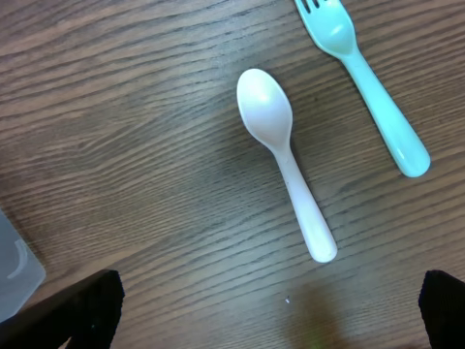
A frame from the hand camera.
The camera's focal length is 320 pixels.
Of the two upright gridlines in a rule-of-thirds overlay, which one, left or right, is more distant from the teal fork at x=325, y=18?
left
A caption banner slides in from one edge of the photo. From which edge, top or bottom, must it come to cover the white spoon at x=265, y=111 before the teal fork at x=325, y=18?
bottom
